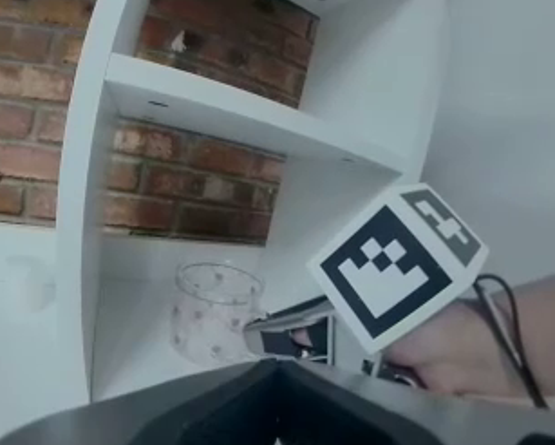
> Give the depth of the spot at (434, 6) relative to the camera. (in m) Reply in plain English.
From the viewpoint of this photo, the spot at (434, 6) is 0.229 m away.
> what depth is the spot at (315, 76) at
(in m) Reply in plain English.
The distance from the camera to the spot at (315, 76) is 0.399 m.
> Which is the more distant of the spot at (346, 350) and the spot at (481, 185)? Reply in plain English.
Between the spot at (481, 185) and the spot at (346, 350), the one that lies farther from the camera is the spot at (481, 185).
> Tell me the distance from the viewpoint to the spot at (346, 274). (in m) Reply in plain English.
The z-distance from the camera to the spot at (346, 274) is 0.145 m.
> Which is nearest the camera out of the spot at (436, 205) and the spot at (263, 28)? Reply in plain English.
In the depth comparison of the spot at (436, 205) and the spot at (263, 28), the closer one is the spot at (436, 205).
